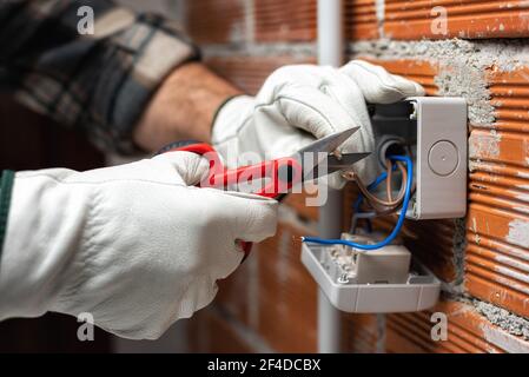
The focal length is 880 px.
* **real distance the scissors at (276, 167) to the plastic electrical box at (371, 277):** 9.0 centimeters
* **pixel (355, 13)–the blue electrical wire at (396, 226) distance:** 17.2 centimeters
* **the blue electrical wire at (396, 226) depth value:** 51.5 centimeters
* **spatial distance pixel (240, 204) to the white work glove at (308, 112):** 7.8 centimeters
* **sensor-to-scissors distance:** 50.1 centimeters
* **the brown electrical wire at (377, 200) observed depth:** 52.0 centimeters
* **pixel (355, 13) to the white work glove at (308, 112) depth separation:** 8.6 centimeters
